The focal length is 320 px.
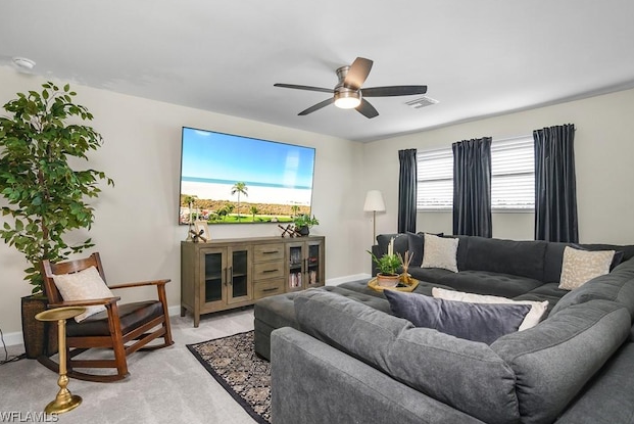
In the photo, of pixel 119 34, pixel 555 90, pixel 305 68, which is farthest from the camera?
pixel 555 90

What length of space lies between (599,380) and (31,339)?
368 cm

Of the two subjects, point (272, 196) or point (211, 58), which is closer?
point (211, 58)

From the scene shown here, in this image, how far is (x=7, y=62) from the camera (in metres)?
2.73

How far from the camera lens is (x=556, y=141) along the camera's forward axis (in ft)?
12.1

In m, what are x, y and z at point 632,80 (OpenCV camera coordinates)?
(2.97, -1.24, 3.08)

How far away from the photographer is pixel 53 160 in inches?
105

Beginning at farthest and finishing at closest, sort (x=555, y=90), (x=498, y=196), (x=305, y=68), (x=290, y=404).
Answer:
1. (x=498, y=196)
2. (x=555, y=90)
3. (x=305, y=68)
4. (x=290, y=404)

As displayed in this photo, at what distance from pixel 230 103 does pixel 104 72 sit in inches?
49.2

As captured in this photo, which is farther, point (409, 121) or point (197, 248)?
point (409, 121)

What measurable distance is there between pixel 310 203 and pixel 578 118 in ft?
11.2

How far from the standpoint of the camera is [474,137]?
4.47 m

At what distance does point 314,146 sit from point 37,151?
347 cm

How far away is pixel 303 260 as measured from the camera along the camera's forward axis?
4528 mm

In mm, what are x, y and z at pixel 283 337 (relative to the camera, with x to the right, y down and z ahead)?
(-153, 569, 1472)

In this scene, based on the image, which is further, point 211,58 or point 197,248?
point 197,248

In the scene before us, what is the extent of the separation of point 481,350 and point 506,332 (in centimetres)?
36

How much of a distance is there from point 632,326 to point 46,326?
391 cm

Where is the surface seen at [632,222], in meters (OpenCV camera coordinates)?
(3.17, 0.10, 3.29)

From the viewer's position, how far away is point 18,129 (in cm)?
258

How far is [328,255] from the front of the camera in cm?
545

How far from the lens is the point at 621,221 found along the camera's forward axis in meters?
3.36

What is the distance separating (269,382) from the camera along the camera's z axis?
2.32 meters
